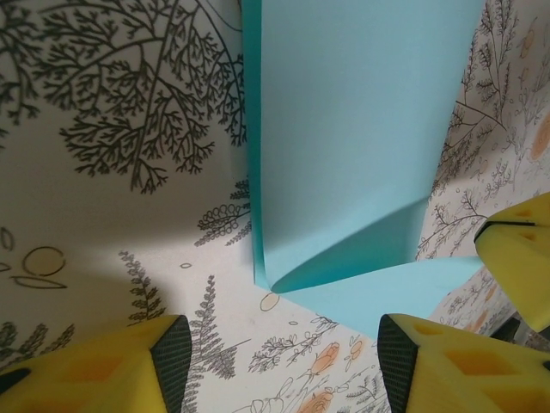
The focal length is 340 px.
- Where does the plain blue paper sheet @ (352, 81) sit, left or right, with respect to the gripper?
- right
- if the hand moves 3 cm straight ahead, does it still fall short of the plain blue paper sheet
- yes
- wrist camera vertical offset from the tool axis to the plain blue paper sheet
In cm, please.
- up: 6.1 cm
